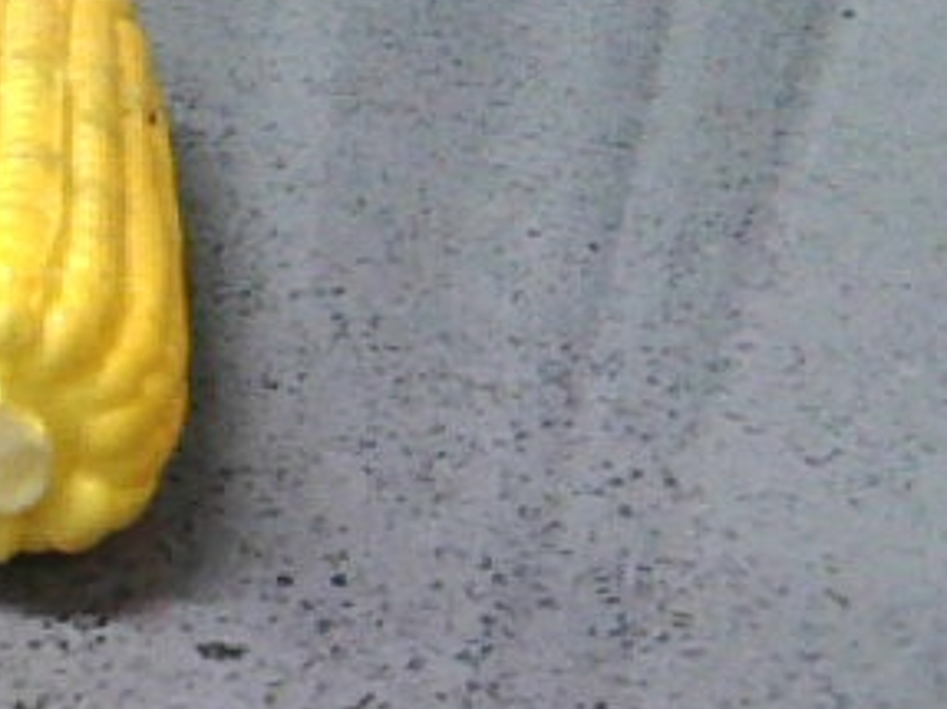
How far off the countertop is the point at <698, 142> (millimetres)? 0
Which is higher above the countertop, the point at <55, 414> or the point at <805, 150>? point at <55, 414>
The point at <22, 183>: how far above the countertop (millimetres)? 48
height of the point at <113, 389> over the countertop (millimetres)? 34
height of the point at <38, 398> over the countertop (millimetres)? 33
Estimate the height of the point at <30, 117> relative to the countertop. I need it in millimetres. 48
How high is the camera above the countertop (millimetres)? 135
